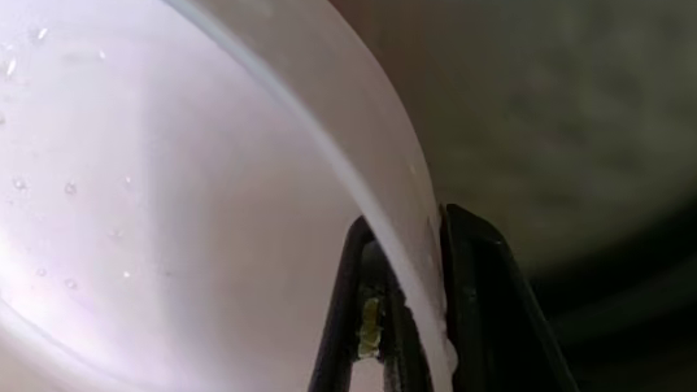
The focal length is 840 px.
> If I'm looking through this camera, how far away is point (31, 284)? Report lengths in cm. Roughly is fine. Just the number.
19
> I'd like to know the distance between point (31, 284) and point (178, 355). Report lengths in cm. Roughly is fine. Just the number.
4
> What is the distance between the camera and point (61, 164)? Report lengths in cm. Roughly is fine. Just the number.
18
> Point (148, 353) is how far from the camera? Report lengths in cm. Roughly is fine. Just the number.
19
> distance from camera to point (52, 96)? Report lengths in cm. Roughly is fine. Just the number.
17
> So how far away from us is point (82, 290) in this picture? Report lengths in cm. Roughly is fine. Just the number.
19
> Depth of point (178, 355) from the viewer? Report lengths in cm. Roughly is fine. Just the number.
19
> Point (148, 353) and point (61, 164): distance? Report lengths in cm. Roughly is fine. Just the number.
5
